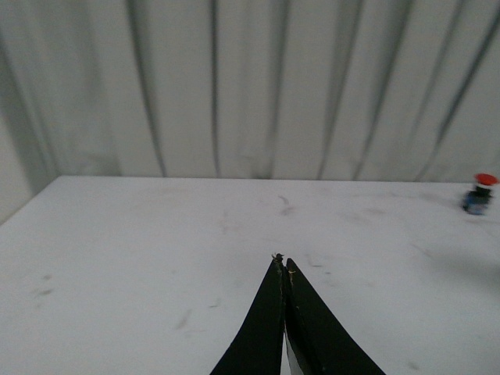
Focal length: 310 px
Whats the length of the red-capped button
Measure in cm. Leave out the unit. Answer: 8.2
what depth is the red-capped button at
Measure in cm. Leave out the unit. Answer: 58.2
